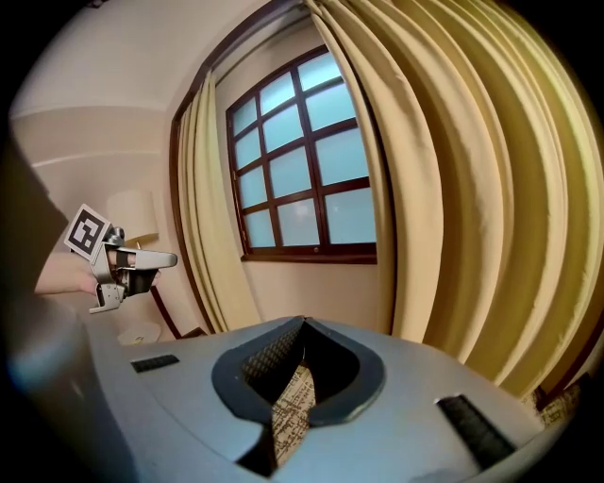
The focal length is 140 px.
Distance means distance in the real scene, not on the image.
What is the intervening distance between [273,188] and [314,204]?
0.270 m

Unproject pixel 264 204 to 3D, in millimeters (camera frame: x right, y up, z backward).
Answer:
(-227, 218, -798)

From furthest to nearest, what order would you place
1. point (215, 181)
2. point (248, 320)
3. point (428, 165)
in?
point (248, 320) → point (215, 181) → point (428, 165)

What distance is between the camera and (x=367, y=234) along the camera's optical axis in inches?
21.99

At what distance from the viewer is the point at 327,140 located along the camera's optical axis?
54.5cm

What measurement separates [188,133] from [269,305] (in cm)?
134.2

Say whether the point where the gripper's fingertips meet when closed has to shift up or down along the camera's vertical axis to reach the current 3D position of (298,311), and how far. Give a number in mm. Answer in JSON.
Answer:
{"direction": "down", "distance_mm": 382}

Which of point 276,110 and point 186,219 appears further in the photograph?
point 186,219

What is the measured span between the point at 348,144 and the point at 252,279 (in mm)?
1011

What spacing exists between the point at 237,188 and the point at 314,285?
2.621 ft

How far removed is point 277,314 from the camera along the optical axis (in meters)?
0.947

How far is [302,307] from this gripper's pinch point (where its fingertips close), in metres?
0.779

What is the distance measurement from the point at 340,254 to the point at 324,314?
1.214ft

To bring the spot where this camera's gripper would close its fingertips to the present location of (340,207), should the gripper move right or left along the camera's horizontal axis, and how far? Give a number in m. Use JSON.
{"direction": "right", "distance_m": 0.163}

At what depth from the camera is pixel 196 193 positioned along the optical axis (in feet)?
2.237

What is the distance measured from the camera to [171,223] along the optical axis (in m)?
0.989

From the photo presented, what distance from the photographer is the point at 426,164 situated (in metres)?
0.255

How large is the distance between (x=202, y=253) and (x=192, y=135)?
0.762 meters

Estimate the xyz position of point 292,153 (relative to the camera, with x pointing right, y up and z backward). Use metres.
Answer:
(-0.058, 0.441, -0.644)

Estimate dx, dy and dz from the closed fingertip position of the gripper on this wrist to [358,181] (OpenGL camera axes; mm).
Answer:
(225, 295, -421)

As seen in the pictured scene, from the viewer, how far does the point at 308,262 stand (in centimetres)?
71.2

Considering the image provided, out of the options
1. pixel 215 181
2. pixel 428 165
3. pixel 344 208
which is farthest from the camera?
pixel 215 181

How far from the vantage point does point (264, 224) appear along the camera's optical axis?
32.91 inches

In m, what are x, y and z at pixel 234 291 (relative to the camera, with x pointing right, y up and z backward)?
(-0.465, -0.332, -0.877)

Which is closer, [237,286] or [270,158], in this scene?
[270,158]

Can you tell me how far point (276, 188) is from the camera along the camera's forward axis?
737 mm

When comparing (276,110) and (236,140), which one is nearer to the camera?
(276,110)
